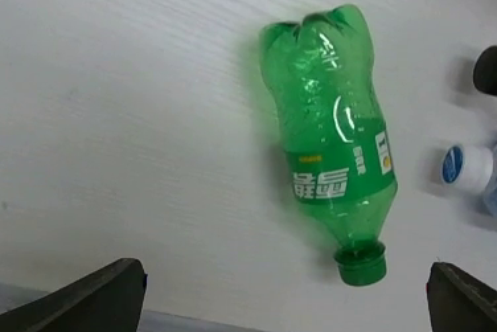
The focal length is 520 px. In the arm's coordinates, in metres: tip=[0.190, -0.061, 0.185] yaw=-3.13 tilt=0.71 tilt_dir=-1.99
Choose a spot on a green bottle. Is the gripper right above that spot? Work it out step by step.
Green bottle: pixel (316, 60)
Going straight down, the gripper lands at: (196, 172)
Error right in the picture ≈ 0.056 m
Error up in the picture ≈ 0.063 m
Picture right, in the arm's axes = (cos(yaw), sin(yaw)) = (cos(-3.13), sin(-3.13)) = (-1.000, -0.012)
Picture up, in the arm's axes = (-sin(yaw), cos(yaw)) = (0.012, -1.000)
Move = error right × picture right + error up × picture up = 0.056 × (-1.000, -0.012) + 0.063 × (0.012, -1.000) = (-0.055, -0.064) m
New position = tip + move = (0.190, -0.061) + (-0.055, -0.064) = (0.135, -0.125) m
Length of the move = √((-0.055)² + (-0.064)²) = 0.084 m
Lined up (within 0.02 m)? 0.084 ≥ 0.02, so no
